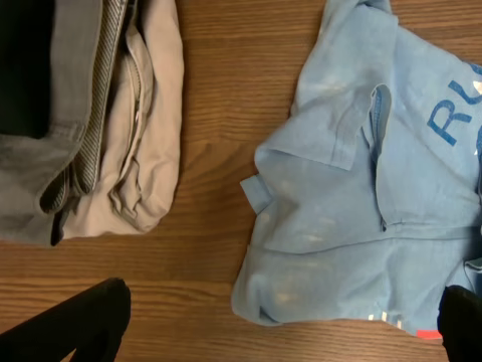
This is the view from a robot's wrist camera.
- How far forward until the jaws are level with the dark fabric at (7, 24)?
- 12.0 centimeters
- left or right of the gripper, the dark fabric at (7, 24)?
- left
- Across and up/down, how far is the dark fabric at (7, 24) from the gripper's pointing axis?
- left 14.8 centimeters and up 7.1 centimeters
